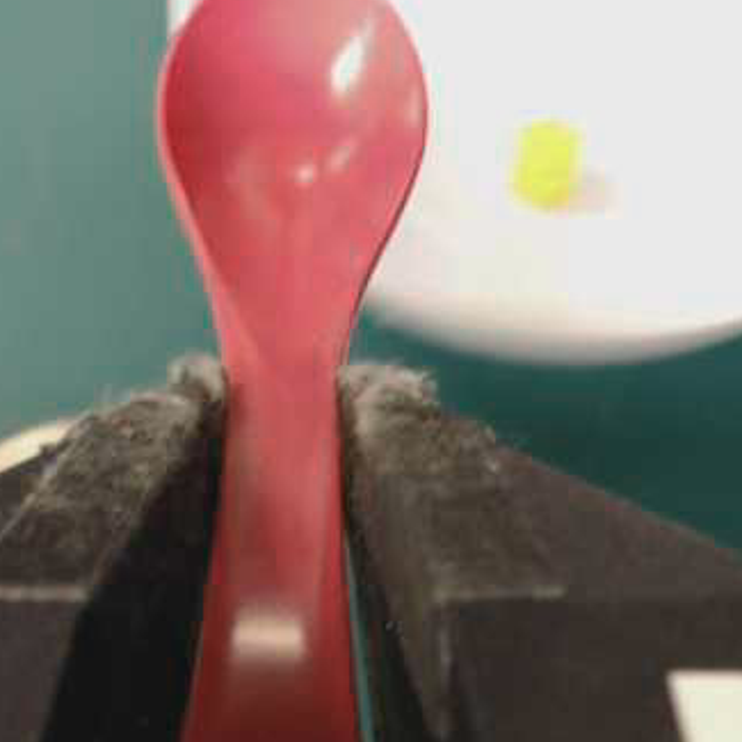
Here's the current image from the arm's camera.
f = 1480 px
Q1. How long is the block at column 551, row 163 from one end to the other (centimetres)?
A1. 1.9 cm

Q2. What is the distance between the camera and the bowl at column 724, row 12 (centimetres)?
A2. 33.3 cm

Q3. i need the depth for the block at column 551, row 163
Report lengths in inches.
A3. 12.4 in

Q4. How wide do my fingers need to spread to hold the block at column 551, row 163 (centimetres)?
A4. 1.4 cm

